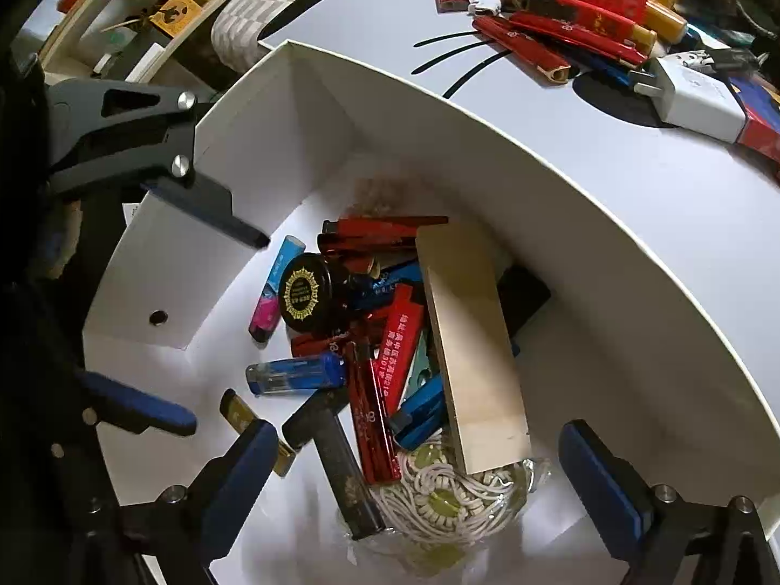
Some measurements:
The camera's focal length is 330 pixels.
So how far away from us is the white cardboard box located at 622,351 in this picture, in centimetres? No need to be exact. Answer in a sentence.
The estimated depth of the white cardboard box located at 622,351 from the camera is 13 centimetres.

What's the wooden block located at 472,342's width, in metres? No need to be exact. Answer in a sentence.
Edge to edge, the wooden block located at 472,342 spans 0.03 metres.

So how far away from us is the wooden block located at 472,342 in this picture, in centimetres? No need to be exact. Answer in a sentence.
In camera coordinates, the wooden block located at 472,342 has a depth of 15 centimetres.

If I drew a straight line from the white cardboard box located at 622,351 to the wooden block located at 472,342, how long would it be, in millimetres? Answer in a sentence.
The direct distance between the white cardboard box located at 622,351 and the wooden block located at 472,342 works out to 69 millimetres.

